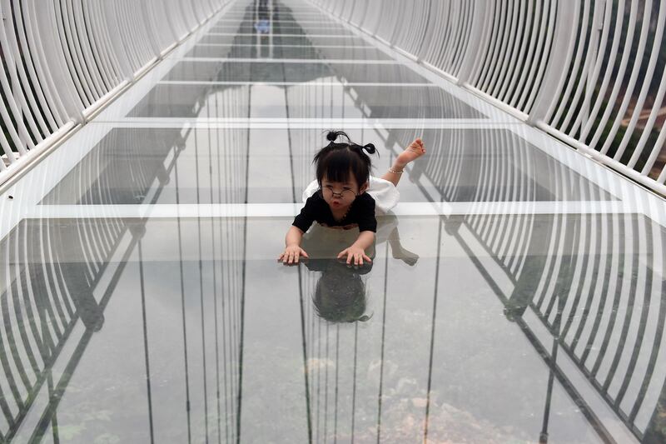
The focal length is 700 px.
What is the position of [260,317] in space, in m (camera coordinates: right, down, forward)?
(-0.27, 0.35, 2.59)

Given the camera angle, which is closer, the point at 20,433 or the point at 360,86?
the point at 20,433

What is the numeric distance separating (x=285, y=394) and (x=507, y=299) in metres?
1.10

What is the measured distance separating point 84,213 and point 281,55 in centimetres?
801

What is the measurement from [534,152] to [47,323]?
3.82 metres

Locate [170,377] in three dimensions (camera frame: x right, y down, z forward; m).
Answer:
(-0.51, 0.48, 2.18)

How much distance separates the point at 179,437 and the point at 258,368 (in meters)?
0.39

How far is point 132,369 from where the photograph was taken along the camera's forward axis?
87.9 inches

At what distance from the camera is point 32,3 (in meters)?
5.33

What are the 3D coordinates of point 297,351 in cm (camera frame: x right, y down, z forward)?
(-12, 43, 235)

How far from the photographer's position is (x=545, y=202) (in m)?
4.05

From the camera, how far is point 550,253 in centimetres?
327

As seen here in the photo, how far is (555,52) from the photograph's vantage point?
6.01 metres

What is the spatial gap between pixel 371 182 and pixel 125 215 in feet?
4.31

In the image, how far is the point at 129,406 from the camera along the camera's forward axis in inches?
80.4

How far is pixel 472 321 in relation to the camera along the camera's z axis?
2582 mm

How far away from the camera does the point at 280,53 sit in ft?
37.8

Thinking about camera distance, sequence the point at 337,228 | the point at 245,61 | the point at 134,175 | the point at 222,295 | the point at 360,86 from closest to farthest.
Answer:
the point at 222,295 < the point at 337,228 < the point at 134,175 < the point at 360,86 < the point at 245,61

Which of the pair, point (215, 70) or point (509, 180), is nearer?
point (509, 180)

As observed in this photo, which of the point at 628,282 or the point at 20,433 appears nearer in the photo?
the point at 20,433

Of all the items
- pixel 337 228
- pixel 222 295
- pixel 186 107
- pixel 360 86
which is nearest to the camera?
pixel 222 295

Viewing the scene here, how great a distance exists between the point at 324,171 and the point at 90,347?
4.35 feet

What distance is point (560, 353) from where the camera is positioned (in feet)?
7.80
